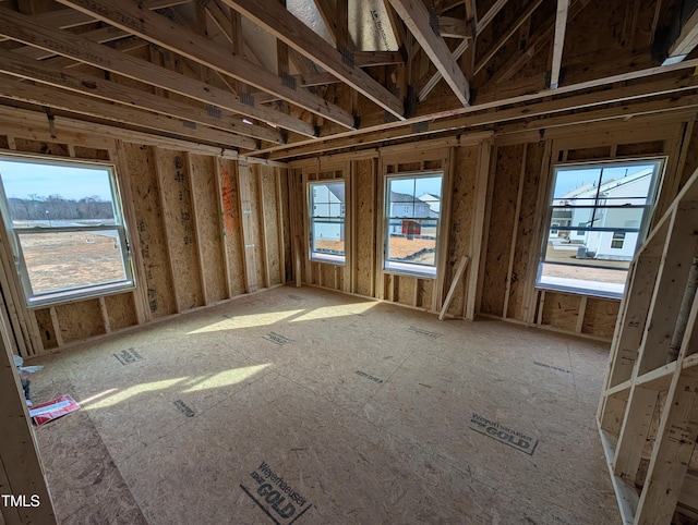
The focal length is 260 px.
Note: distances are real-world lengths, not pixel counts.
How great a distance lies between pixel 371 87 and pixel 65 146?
11.8 ft

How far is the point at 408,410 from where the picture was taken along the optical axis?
2.12 metres

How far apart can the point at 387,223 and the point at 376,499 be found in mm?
3612

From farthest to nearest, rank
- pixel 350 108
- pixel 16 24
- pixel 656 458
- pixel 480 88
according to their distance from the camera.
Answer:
pixel 350 108 > pixel 480 88 > pixel 16 24 > pixel 656 458

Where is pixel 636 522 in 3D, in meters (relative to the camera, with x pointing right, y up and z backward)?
(1.37, -1.24, -1.22)

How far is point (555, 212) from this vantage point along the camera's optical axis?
11.0 ft

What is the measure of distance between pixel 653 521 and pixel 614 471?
47 centimetres

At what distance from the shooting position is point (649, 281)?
174cm

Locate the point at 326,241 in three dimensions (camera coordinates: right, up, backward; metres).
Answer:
(-0.48, 0.46, -5.49)

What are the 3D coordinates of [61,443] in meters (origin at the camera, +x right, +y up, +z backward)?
(-2.04, -1.29, -1.82)

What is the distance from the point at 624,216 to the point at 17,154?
6.77 metres

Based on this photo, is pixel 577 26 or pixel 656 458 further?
pixel 577 26

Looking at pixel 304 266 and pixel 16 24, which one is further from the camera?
pixel 304 266

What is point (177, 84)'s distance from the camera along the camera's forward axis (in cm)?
203

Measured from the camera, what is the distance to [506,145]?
352 centimetres

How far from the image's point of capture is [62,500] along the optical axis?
1459 millimetres

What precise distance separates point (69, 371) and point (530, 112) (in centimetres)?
536

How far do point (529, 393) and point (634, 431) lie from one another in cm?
82

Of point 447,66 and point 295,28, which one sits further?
point 447,66

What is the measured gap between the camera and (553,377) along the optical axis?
2.55 meters

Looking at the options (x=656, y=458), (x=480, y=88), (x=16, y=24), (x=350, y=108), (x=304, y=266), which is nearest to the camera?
(x=656, y=458)

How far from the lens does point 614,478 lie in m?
1.56

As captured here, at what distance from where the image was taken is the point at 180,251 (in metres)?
4.05
